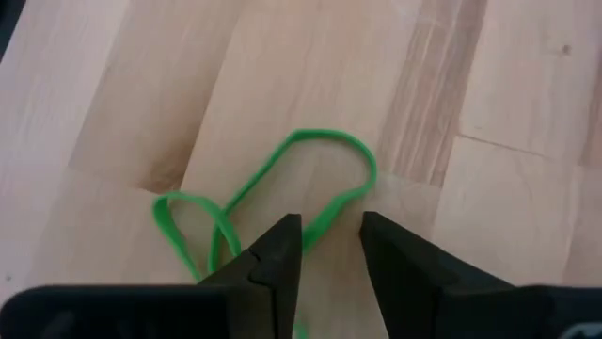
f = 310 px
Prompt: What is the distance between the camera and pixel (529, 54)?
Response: Approximately 4 inches.

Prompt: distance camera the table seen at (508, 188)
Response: Approximately 4 inches.

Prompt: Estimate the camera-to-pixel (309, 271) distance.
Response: Approximately 4 inches.

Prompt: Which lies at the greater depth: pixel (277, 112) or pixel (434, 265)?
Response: Pixel (277, 112).

